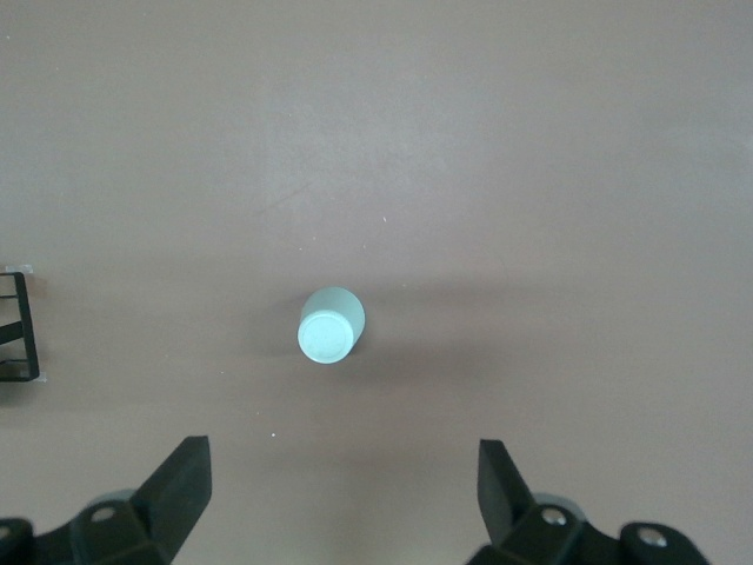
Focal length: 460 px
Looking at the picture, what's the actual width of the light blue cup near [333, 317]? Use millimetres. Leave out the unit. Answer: 63
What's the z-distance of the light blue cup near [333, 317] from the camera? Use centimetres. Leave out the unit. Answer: 45.4
